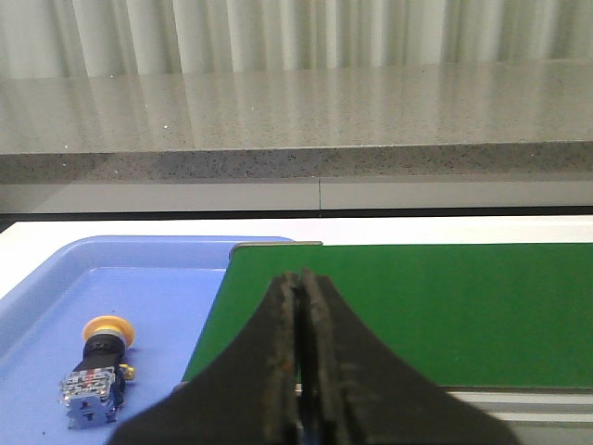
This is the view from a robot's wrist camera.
### Which is the closer of the two, pixel (501,323) or pixel (105,22)?
pixel (501,323)

### What is the depth value of the button at (97,372)?
31.4cm

### Is the camera more than 20cm away from pixel (336,261)? Answer yes or no.
yes

### How far from the camera would you say pixel (364,186) is?
55.5cm

### What's the distance from my viewpoint to pixel (215,375)?
7.2cm

### How far is the blue tray at (56,279) away from the button at (97,372)?
16.4cm

### Range to the blue tray at (56,279)?
44.0cm

### Which is further into the scene, pixel (310,315) or pixel (5,372)?
pixel (5,372)

